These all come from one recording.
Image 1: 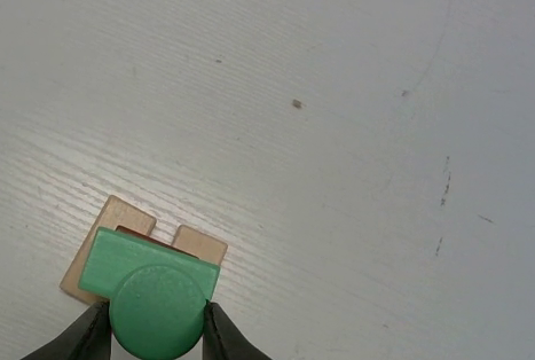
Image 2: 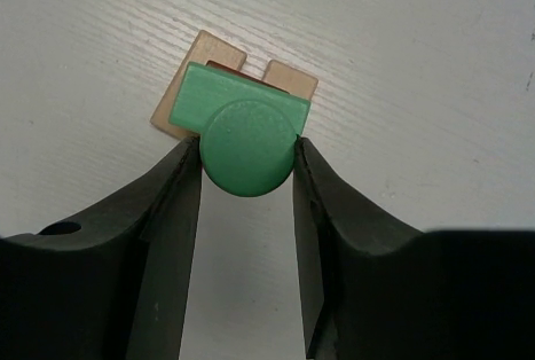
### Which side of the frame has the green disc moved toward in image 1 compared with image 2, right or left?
Left.

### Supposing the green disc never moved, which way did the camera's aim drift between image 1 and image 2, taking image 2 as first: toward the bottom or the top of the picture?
The top.

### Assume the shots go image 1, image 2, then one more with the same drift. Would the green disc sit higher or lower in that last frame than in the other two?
Higher.

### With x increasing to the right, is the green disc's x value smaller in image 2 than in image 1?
No.

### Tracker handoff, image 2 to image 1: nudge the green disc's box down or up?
Down.

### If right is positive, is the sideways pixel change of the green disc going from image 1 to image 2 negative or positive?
Positive.

